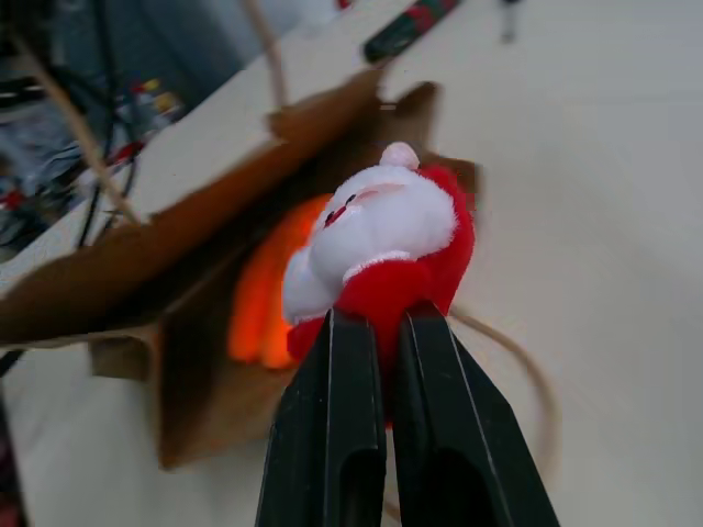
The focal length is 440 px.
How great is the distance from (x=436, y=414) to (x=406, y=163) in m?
0.083

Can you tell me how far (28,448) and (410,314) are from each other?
390mm

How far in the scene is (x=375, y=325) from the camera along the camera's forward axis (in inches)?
3.13

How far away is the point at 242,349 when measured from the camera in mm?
217

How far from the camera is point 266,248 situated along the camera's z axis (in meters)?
0.241

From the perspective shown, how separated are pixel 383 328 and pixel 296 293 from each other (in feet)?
0.114

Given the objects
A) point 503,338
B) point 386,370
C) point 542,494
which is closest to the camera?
point 542,494

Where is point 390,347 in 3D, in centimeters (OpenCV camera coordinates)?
(0.8, 1.6, 8.0)

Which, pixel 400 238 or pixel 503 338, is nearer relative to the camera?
pixel 400 238

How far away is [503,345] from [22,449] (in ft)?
1.219

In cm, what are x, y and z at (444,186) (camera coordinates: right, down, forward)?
(2.5, -2.0, 11.1)

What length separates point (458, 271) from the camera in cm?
10.6

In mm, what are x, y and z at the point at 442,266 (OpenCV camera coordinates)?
(22, 1, 97)

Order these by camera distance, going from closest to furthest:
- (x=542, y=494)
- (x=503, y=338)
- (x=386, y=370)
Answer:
(x=542, y=494), (x=386, y=370), (x=503, y=338)

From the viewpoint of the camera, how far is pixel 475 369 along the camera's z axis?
0.224ft

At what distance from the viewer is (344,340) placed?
0.072 metres

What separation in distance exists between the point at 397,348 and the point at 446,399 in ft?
0.055

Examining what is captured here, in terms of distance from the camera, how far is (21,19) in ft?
0.571

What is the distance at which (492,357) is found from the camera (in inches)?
8.11

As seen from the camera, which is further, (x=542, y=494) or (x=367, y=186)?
(x=367, y=186)

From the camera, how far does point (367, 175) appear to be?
0.360 ft

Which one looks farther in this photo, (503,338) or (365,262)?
(503,338)

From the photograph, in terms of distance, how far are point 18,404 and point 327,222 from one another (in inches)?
16.95
